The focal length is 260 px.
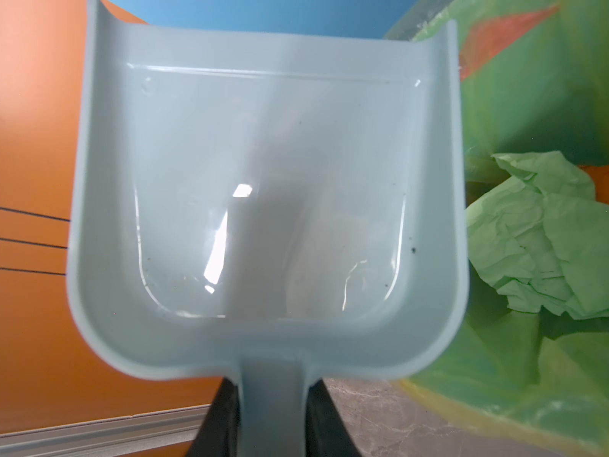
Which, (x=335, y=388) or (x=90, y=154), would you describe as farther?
(x=335, y=388)

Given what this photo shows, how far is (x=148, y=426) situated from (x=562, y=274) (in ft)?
2.187

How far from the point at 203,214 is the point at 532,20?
0.222 m

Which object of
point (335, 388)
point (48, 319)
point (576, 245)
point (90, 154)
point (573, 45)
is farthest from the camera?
point (335, 388)

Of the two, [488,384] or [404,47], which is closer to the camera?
[404,47]

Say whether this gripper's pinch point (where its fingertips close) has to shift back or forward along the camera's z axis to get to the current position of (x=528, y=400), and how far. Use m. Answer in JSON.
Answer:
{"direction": "forward", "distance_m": 0.023}

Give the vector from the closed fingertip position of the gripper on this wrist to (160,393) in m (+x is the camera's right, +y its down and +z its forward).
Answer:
(-0.270, 0.252, 0.378)

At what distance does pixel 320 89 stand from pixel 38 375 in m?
0.522

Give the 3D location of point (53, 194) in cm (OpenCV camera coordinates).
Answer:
(-26.1, -3.3, 23.4)

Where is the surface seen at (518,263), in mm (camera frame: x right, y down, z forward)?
(189, 29, 257)

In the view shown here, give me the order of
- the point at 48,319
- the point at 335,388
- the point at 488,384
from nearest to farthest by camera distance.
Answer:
1. the point at 488,384
2. the point at 48,319
3. the point at 335,388

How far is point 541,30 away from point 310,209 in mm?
195

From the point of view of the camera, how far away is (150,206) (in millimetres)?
90

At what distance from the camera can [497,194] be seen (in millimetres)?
271

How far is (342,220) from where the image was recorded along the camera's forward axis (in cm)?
10.3

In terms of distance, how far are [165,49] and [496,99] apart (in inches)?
9.77

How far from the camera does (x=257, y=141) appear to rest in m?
0.097

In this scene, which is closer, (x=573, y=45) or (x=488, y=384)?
(x=488, y=384)

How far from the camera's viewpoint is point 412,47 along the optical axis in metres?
0.105

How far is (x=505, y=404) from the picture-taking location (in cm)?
11.9

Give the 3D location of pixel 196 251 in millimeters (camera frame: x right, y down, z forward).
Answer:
(-42, 8, 93)

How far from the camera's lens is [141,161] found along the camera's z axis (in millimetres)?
89

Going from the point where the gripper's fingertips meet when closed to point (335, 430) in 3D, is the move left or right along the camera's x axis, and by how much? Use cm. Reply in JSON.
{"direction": "right", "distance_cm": 2.1}

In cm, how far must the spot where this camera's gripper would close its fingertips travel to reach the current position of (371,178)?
7.9

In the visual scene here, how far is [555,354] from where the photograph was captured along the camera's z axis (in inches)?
5.04

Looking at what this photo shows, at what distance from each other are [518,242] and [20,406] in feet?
2.234

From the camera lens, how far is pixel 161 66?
89 mm
